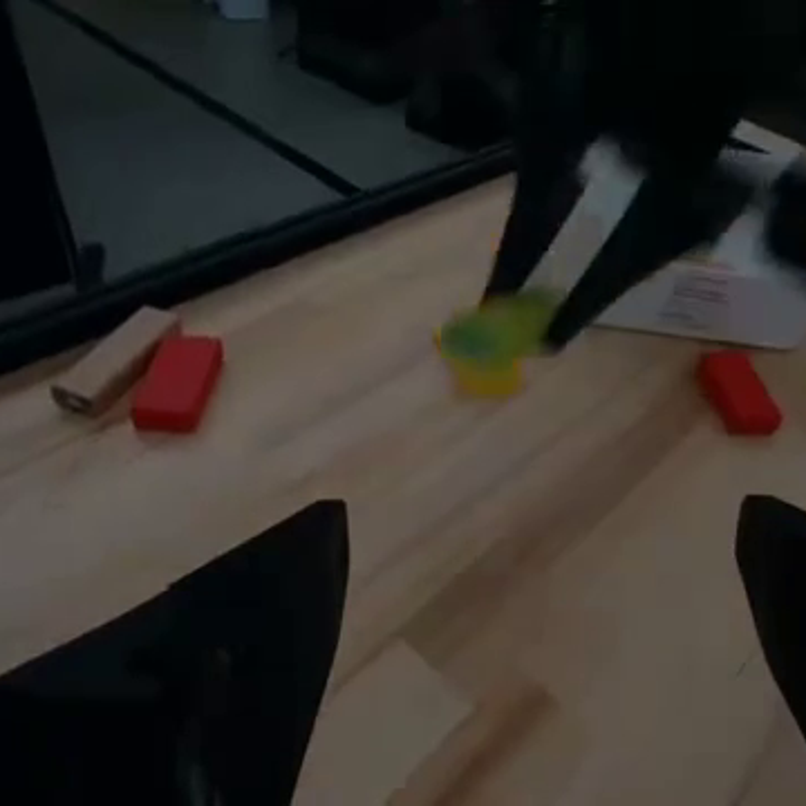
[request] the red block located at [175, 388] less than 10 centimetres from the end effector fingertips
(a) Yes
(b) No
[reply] (b)
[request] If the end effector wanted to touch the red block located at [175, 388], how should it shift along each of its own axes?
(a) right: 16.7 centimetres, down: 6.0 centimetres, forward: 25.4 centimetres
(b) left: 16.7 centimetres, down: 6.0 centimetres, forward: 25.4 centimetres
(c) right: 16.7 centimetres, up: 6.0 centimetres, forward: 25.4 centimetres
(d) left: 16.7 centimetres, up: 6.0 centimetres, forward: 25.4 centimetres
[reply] (b)
